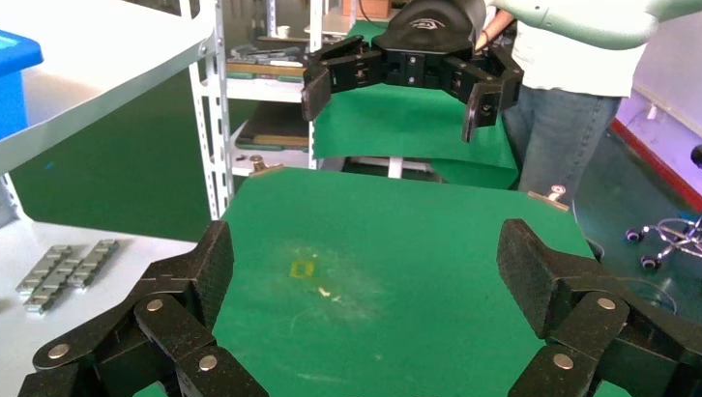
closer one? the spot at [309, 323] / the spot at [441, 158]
The spot at [309, 323].
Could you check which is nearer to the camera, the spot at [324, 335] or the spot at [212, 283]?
The spot at [212, 283].
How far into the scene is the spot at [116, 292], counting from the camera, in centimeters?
66.0 centimeters.
